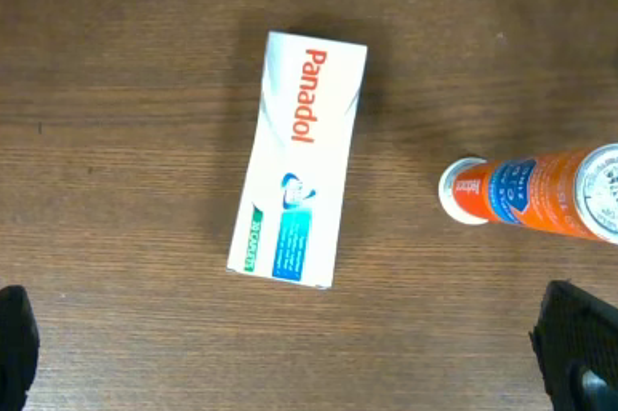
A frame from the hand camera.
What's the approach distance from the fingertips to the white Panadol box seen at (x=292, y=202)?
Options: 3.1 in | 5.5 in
5.5 in
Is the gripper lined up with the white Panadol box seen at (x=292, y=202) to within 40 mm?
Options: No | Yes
No
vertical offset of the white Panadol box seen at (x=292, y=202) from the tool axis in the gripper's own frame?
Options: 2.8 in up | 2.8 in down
2.8 in down
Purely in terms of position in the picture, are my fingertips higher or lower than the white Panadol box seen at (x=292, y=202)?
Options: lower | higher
lower
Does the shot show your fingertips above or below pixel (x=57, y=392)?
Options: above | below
above
